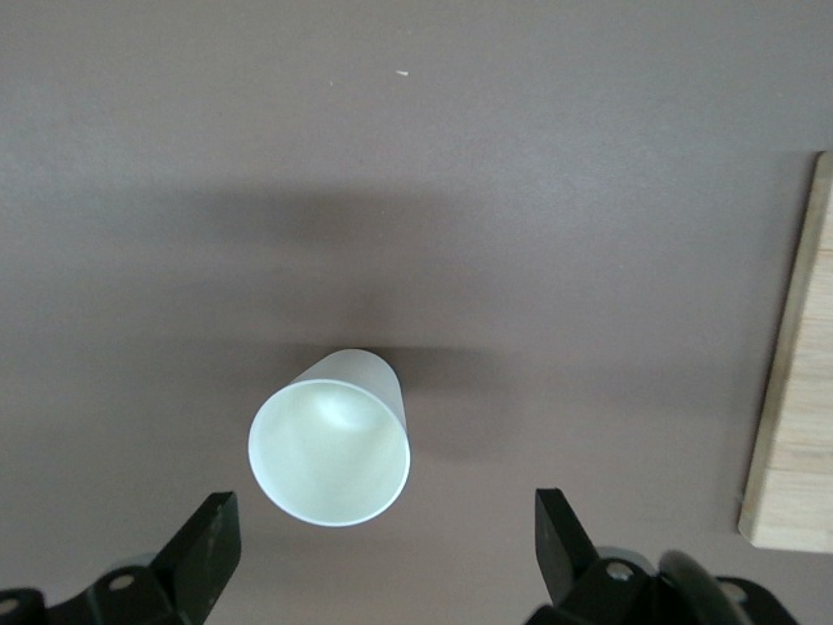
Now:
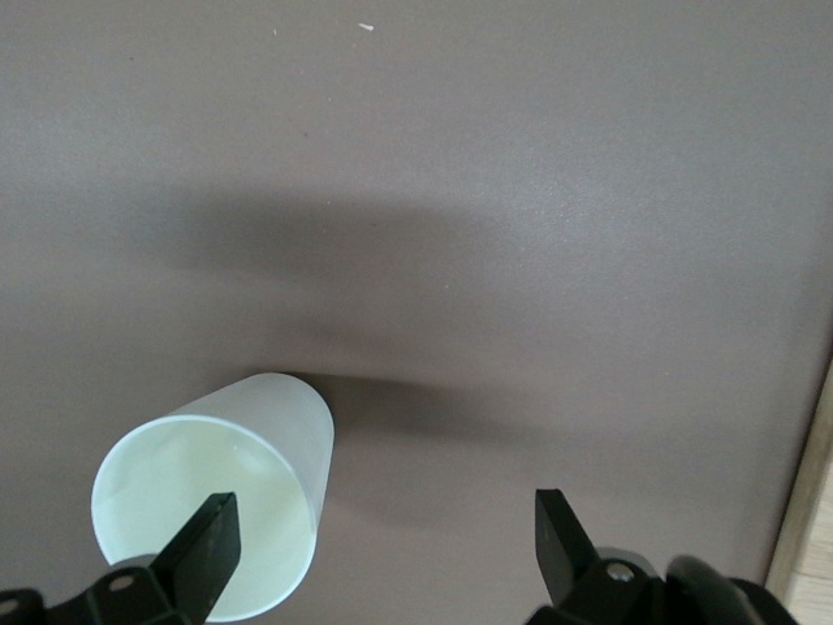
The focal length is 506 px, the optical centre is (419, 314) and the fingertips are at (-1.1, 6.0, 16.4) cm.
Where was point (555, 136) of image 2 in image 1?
[556, 145]
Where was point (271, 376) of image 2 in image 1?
[350, 351]
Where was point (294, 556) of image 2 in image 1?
[390, 479]
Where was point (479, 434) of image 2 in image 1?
[515, 384]
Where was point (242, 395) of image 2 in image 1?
[338, 365]
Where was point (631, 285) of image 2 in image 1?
[625, 256]
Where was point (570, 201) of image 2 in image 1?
[572, 194]
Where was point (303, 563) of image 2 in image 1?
[400, 480]
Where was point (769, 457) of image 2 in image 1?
[743, 380]
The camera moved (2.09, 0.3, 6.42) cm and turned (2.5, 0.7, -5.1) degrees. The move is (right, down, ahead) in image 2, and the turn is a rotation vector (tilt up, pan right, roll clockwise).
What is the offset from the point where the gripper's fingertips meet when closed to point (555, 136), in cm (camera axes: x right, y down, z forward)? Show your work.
In image 1: (556, 145)
Lens distortion: small
Corrected for the turn = (556, 145) rotated by (-2.5, -0.7, 5.1) degrees = (561, 182)
Shift in y = 182 - 136 = 46 px
Pixels from centre = 182 - 314 = -132 px
Depth = (focal length · move down - pixels from centre · move ahead) / shift = (506 · 0.3 - (-132) · 6.42) / 46 = (151.8 - (-847.44)) / 46 = 999.24 / 46 = 21.7 cm
Right of the camera = (x - centre x) · depth / focal length = (555 - 419) · 21.7 / 506 = 5.8 cm
Down from the camera = (y - centre y) · depth / focal length = (136 - 314) · 21.7 / 506 = -7.6 cm
Offset = (right, down, depth) - fingertips = (5.8, -7.6, 21.7) - (-1.1, 6.0, 16.4) = (6.9, -13.6, 5.3) cm
Between the fingers? no
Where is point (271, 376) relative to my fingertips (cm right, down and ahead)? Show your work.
In image 1: (350, 351)
Lens distortion: small
Corrected for the turn = (350, 351) rotated by (-2.5, -0.7, 5.1) degrees = (339, 367)
Shift in x = 339 - 271 = 68 px
Pixels from centre = 339 - 419 = -80 px
Depth = (focal length · move right - pixels from centre · move ahead) / shift = (506 · 2.09 - (-80) · 6.42) / 68 = (1057.54 - (-513.6)) / 68 = 1571.14 / 68 = 23.1 cm
Right of the camera = (x - centre x) · depth / focal length = (271 - 419) · 23.1 / 506 = -6.8 cm
Down from the camera = (y - centre y) · depth / focal length = (376 - 314) · 23.1 / 506 = 2.8 cm
Offset = (right, down, depth) - fingertips = (-6.8, 2.8, 23.1) - (-1.1, 6.0, 16.4) = (-5.7, -3.2, 6.7) cm
Between the fingers? no
